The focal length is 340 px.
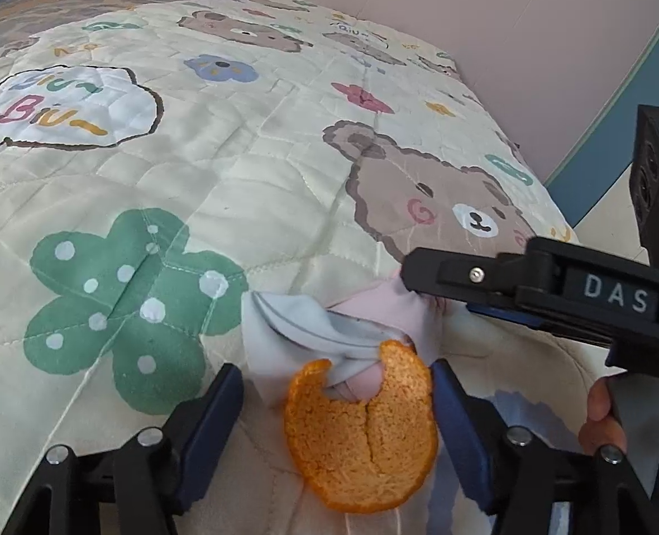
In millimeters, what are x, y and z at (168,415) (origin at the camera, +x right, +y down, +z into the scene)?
(-51, 46, 92)

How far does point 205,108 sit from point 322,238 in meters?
0.148

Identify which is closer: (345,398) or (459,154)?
(345,398)

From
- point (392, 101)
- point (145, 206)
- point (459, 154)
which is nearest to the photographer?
point (145, 206)

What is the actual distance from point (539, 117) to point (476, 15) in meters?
0.565

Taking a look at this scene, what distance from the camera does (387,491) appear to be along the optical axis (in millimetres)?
88

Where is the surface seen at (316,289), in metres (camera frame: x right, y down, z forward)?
(-0.006, 0.010, 0.151)

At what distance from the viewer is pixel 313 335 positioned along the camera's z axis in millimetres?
117

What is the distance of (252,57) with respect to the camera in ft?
1.162

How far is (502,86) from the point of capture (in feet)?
4.127

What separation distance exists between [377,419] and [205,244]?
0.328 feet

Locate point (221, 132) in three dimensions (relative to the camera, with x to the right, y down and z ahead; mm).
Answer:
(-73, -92, 213)

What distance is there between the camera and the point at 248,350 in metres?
0.112

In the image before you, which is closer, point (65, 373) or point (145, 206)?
point (65, 373)

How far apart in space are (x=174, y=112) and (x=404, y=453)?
24.3cm

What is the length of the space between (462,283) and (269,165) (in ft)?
0.454

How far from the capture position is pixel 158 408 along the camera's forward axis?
3.60 inches

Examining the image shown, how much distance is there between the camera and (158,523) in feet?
0.146

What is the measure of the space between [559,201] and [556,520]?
1669 millimetres

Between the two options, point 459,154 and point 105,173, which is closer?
point 105,173

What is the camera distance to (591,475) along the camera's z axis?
52 millimetres

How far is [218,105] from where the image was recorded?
23.5 centimetres

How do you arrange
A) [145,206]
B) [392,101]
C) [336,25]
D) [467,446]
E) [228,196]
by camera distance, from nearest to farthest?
[467,446] < [145,206] < [228,196] < [392,101] < [336,25]
